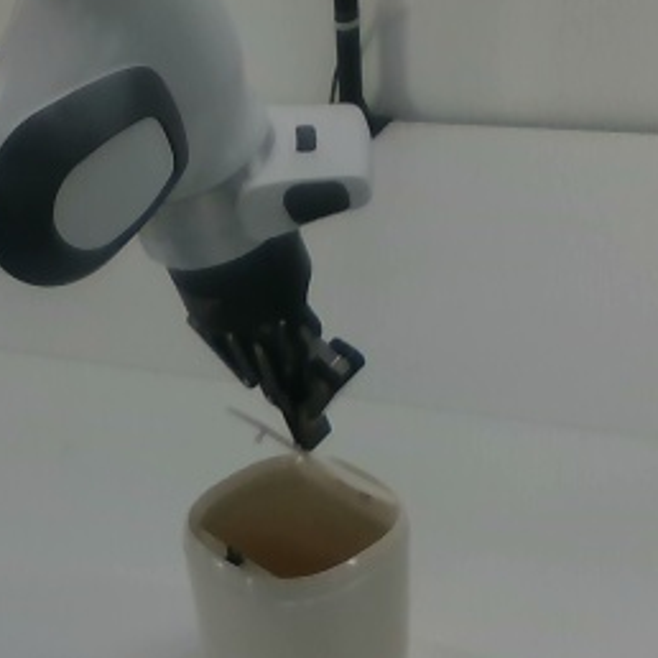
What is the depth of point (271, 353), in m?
0.87
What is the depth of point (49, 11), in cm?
69.2
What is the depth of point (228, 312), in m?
0.83
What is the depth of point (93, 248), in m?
0.71
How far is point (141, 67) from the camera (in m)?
0.71
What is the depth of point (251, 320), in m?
0.83
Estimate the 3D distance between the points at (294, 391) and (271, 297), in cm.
8.9
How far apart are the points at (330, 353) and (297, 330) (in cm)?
2.3
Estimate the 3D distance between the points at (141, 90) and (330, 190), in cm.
12.3
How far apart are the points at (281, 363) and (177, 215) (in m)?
0.14
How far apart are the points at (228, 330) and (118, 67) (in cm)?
18.6
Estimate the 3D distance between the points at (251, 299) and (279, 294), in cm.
1.7
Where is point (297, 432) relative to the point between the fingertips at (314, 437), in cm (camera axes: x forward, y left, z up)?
-1.6, 1.3, 0.3
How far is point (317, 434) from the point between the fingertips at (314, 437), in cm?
2.1
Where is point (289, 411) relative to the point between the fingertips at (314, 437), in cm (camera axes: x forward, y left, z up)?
-3.3, 1.9, 1.5
